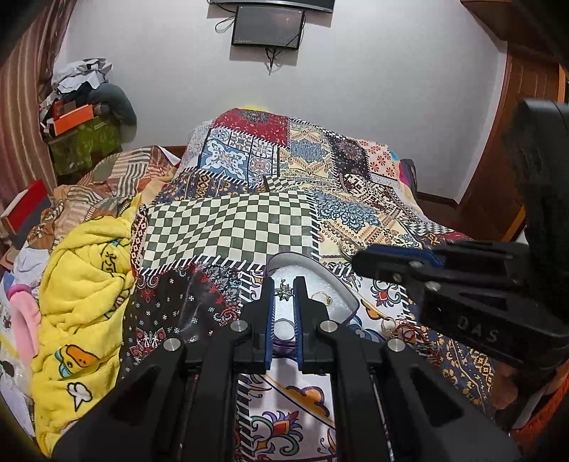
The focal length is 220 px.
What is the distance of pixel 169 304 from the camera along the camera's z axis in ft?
0.698

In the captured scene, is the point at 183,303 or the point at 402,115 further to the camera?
the point at 402,115

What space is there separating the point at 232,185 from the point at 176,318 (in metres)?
0.345

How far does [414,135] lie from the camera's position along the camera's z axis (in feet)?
4.567

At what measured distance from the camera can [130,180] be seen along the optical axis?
2.227 feet

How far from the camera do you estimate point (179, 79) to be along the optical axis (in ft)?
3.419

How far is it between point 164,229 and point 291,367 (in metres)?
0.254

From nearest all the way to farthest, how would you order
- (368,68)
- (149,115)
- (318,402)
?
(318,402) → (368,68) → (149,115)

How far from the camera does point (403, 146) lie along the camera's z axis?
1466 millimetres

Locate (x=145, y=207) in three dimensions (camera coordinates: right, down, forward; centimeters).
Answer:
(-25.3, -4.0, 33.7)

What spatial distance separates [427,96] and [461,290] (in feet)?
5.917

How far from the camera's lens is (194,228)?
28.6 centimetres

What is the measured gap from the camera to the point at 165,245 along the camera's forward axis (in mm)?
271

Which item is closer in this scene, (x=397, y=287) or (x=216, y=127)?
(x=397, y=287)

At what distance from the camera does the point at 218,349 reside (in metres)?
0.066

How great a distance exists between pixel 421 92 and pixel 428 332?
1700mm

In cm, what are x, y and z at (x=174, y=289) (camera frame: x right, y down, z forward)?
(-12.5, 6.8, 21.7)
